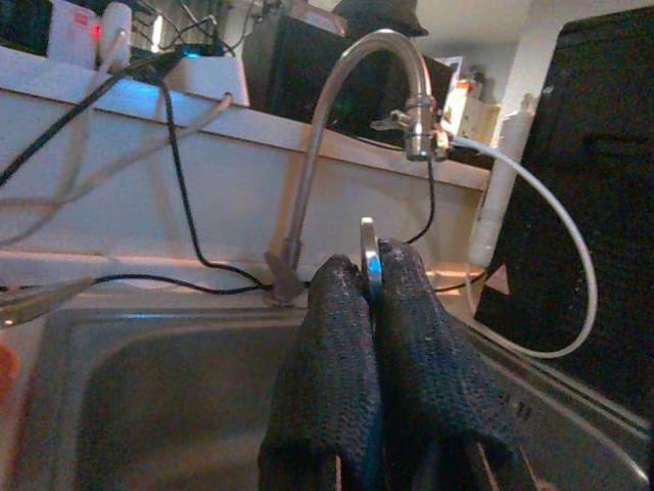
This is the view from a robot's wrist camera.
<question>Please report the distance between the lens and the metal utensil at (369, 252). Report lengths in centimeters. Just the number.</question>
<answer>8.8</answer>
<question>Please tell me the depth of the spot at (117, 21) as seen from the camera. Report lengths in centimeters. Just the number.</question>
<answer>39.9</answer>
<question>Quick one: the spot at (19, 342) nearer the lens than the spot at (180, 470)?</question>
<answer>yes</answer>
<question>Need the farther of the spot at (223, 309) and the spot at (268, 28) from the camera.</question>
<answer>spot at (268, 28)</answer>
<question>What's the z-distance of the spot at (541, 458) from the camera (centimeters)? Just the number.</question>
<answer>46.6</answer>
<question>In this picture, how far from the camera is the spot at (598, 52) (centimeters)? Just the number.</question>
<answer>49.1</answer>
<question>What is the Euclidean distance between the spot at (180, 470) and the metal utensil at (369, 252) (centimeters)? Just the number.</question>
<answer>47.0</answer>
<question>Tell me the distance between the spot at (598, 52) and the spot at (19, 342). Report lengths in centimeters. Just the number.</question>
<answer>68.9</answer>
